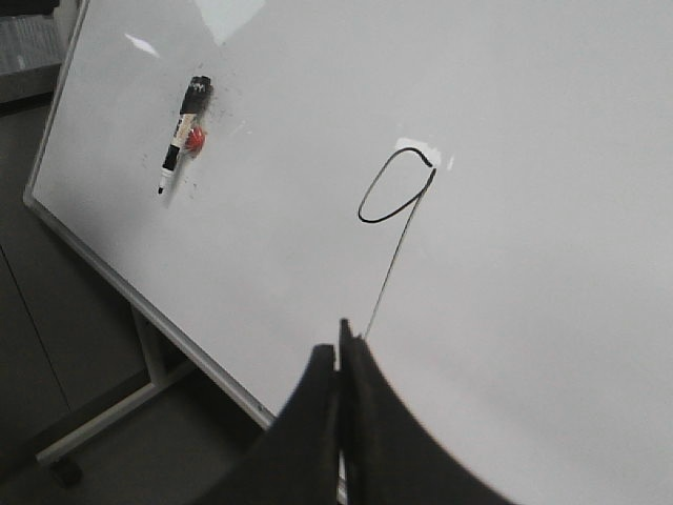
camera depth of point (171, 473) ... 118.8 cm
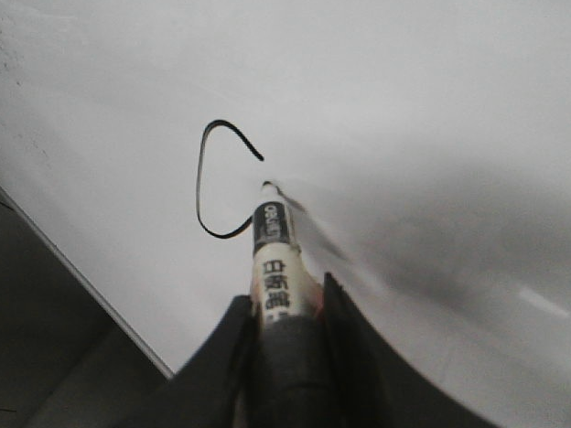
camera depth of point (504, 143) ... 12.0 cm
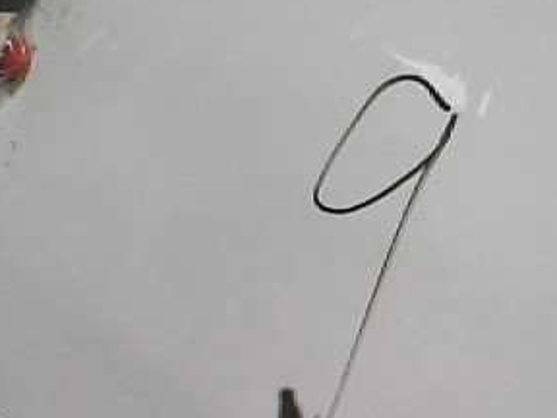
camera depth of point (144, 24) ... 54.5 cm
